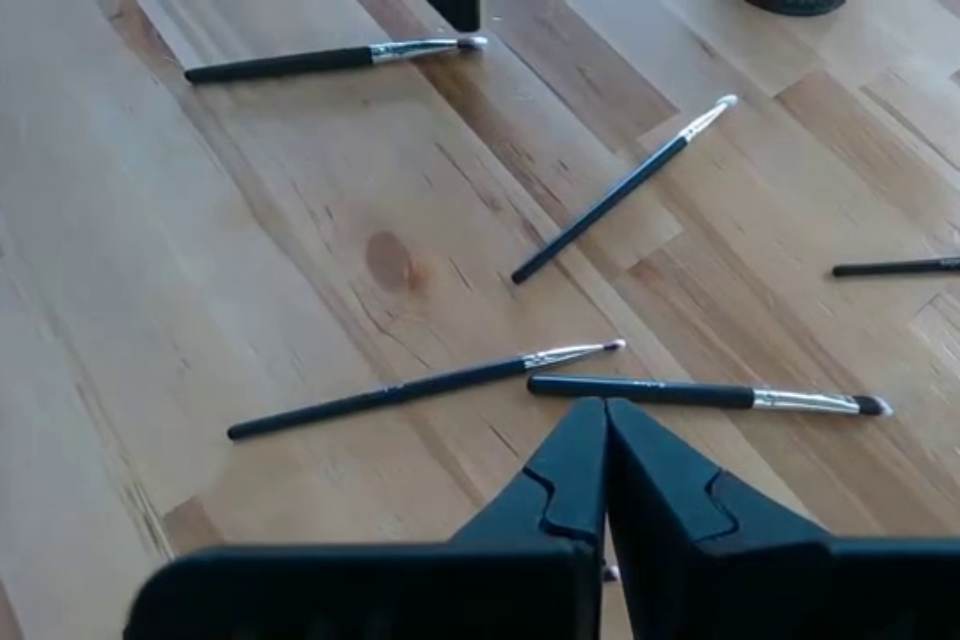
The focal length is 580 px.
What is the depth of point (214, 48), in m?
0.268
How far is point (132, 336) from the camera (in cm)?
21.0
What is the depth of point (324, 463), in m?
0.197
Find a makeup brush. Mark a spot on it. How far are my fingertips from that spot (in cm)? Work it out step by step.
Where the fingertips would meet: at (612, 421), depth ≈ 10.9 cm
Makeup brush: at (358, 56), depth ≈ 27.1 cm
Forward = object depth − fingertip depth = 27.1 − 10.9 = 16.2 cm
Right of the fingertips ≈ -10.4 cm
Down from the fingertips ≈ -14.4 cm
Straight-line distance = √(forward² + right² + down²) = √(16.2² + (-10.4)² + (-14.4)²) = 24.0 cm
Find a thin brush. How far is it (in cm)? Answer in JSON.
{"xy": [441, 383], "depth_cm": 21.0}
